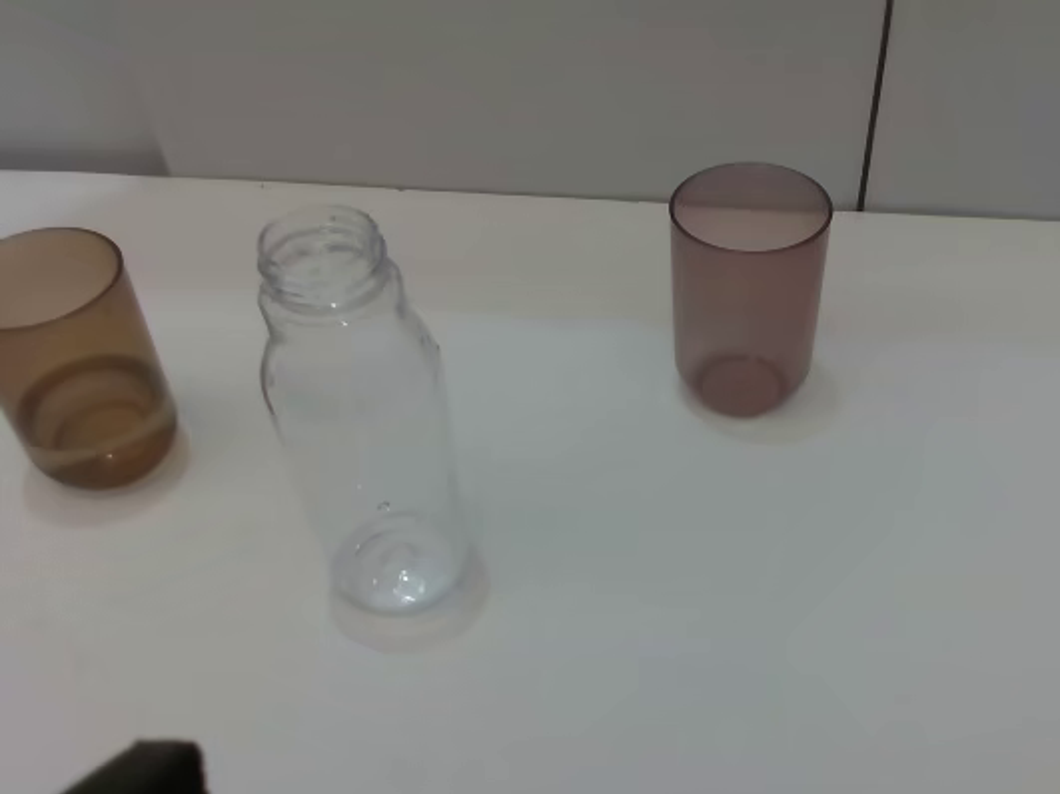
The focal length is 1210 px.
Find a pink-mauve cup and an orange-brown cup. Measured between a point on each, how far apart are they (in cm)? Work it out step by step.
Pink-mauve cup: pixel (749, 290), depth ≈ 50.0 cm
Orange-brown cup: pixel (78, 360), depth ≈ 47.8 cm
Offset across the image ≈ 26.5 cm
Depth offset = 50.0 − 47.8 = 2.2 cm
Total distance = √(offset across the image² + depth offset²) = √(26.5² + 2.2²) = 26.6 cm
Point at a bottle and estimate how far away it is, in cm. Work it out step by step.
Location: (370, 419)
Edge pixels: (280, 439), (447, 410)
Span in the image = √((447 − 280)² + (439 − 410)²) = 169 px
Physical span ≈ 5.8 cm
Depth = focal length × physical span ÷ span in the image = 1210 × 5.8 ÷ 169 = 41.5 cm
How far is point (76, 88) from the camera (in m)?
0.68
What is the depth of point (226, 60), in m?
0.66
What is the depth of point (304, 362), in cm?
39.1
